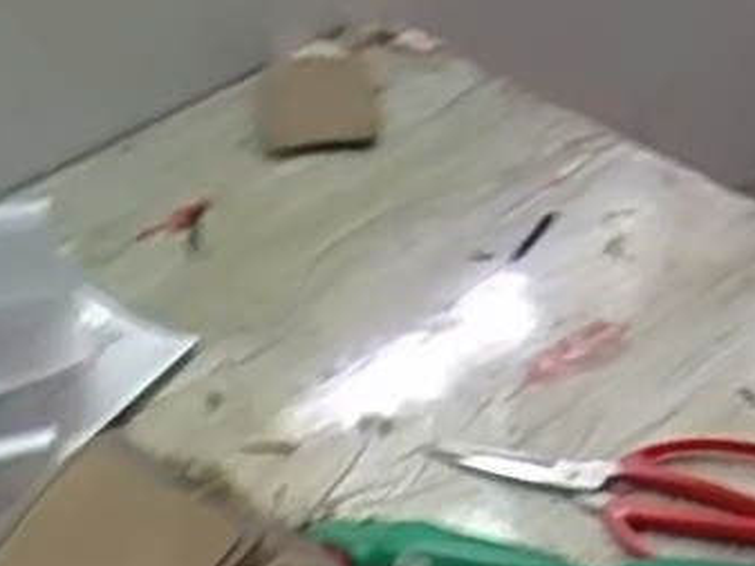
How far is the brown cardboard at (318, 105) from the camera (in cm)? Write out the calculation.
Opposite edges: (255, 104), (379, 104)
True size ≈ 8.9 cm
Apparent size = 379 − 255 = 124 px
Focal length ≈ 1270 px
Distance = focal length × true size ÷ apparent size = 1270 × 8.9 ÷ 124 = 91.2 cm
